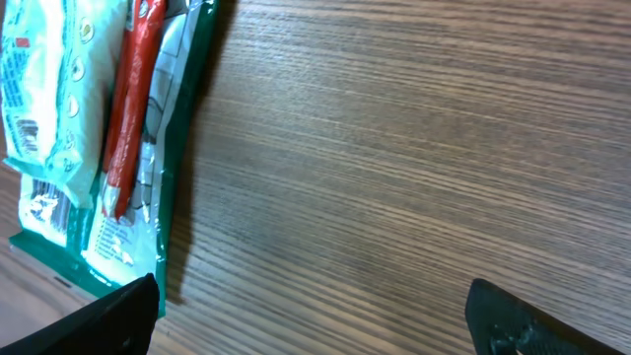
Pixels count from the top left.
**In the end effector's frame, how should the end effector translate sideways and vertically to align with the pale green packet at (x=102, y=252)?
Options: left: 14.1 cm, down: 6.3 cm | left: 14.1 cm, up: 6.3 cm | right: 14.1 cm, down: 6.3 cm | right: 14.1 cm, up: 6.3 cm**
left: 14.1 cm, down: 6.3 cm

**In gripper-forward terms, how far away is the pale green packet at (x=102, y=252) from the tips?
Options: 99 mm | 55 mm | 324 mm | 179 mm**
99 mm

